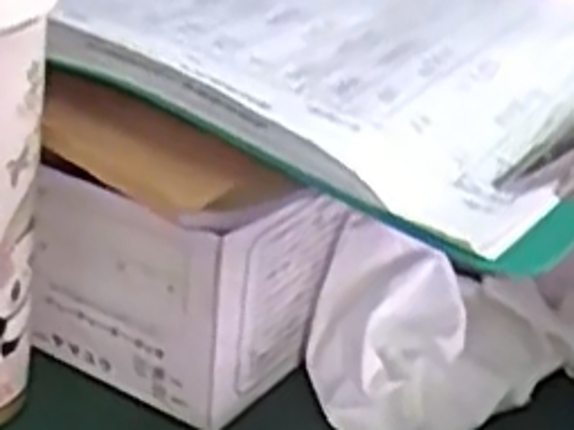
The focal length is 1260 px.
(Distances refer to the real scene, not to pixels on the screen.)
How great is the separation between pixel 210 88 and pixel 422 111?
0.079m

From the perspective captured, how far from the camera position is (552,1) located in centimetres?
58.9

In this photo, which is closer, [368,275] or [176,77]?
[176,77]

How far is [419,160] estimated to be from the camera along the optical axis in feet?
1.472

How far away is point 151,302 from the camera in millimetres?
500

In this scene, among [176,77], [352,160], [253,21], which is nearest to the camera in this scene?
[352,160]

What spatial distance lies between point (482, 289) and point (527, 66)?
0.373 ft

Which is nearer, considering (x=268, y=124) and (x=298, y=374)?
(x=268, y=124)

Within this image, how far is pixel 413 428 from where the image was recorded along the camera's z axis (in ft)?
1.676

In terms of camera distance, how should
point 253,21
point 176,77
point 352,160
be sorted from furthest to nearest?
point 253,21 > point 176,77 > point 352,160

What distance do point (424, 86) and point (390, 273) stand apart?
0.084 metres

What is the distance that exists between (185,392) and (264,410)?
0.043 meters

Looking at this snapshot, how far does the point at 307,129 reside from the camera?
444 mm

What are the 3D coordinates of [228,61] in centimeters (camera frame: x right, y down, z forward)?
(-2.3, -5.9, 48.9)

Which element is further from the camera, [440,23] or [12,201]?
[440,23]

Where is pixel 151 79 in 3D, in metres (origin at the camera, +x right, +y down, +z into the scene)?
(-0.053, -0.052, 0.488)

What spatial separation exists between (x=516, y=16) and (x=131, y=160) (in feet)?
0.593

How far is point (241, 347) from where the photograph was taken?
516 millimetres

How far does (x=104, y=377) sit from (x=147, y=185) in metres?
0.087

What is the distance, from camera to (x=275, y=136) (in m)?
0.462

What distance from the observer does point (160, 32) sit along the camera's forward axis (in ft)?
1.656

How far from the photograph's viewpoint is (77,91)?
493 millimetres

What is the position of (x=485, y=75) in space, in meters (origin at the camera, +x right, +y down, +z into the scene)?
(0.077, -0.055, 0.512)
